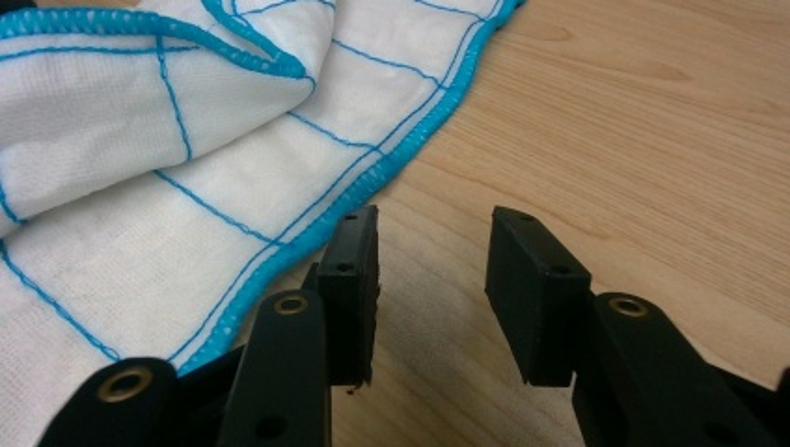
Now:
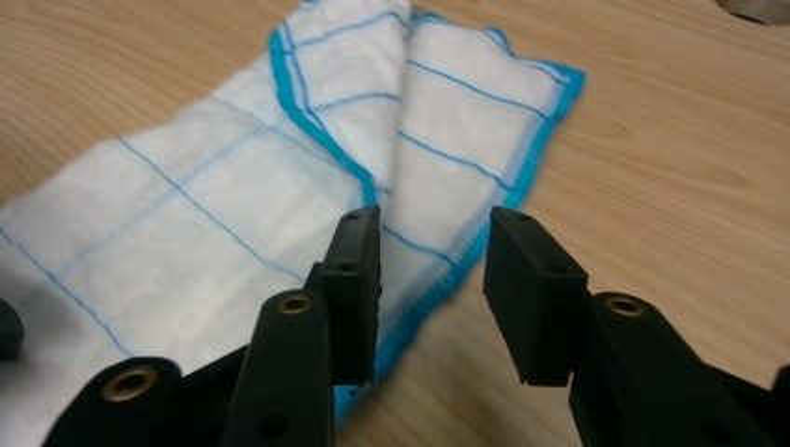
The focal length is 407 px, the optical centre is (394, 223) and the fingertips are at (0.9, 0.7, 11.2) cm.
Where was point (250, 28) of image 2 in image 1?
out of view
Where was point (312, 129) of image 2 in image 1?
[238, 27]
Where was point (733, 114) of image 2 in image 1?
[677, 16]
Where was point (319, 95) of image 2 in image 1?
[249, 4]
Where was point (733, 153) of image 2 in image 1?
[675, 51]
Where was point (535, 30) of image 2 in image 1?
out of view
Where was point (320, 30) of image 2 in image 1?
out of view
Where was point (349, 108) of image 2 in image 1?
[278, 9]
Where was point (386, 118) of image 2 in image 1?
[318, 17]
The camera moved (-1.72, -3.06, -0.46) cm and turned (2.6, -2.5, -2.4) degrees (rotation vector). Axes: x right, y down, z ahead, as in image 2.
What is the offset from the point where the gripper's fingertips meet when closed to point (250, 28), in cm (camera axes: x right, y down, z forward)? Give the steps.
In image 1: out of view, so can't triangulate
Depth by eye ≈ 23.5 cm
Right of the camera = (x − centre x) × depth / focal length = (250 − 394) × 23.5 / 407 = -8.3 cm
Down from the camera = (y − centre y) × depth / focal length = (28 − 223) × 23.5 / 407 = -11.3 cm
Offset = (right, down, depth) − fingertips = (-8.3, -11.3, 23.5) − (0.9, 0.7, 11.2) = (-9.2, -12.0, 12.3) cm
Is that point where the fingertips would close? no
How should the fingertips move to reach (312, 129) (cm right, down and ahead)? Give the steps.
In image 1: (238, 27)
Lens distortion: small
With the camera's turn undone = (238, 27) rotated by (-2.6, 2.5, 2.4) degrees = (269, 46)
Parallax in y = 46 − 129 = -83 px
Pixels from centre = 46 − 223 = -177 px
Depth = (focal length × move down − pixels from centre × move ahead) / parallax = (407 × (-3.06) − (-177) × (-0.46)) / (-83) = (-1245.42 − 81.42) / (-83) = -1326.84 / (-83) = 16.0 cm
Right of the camera = (x − centre x) × depth / focal length = (312 − 394) × 16.0 / 407 = -3.2 cm
Down from the camera = (y − centre y) × depth / focal length = (129 − 223) × 16.0 / 407 = -3.7 cm
Offset = (right, down, depth) − fingertips = (-3.2, -3.7, 16.0) − (0.9, 0.7, 11.2) = (-4.1, -4.4, 4.8) cm
Is that point where the fingertips would close? no
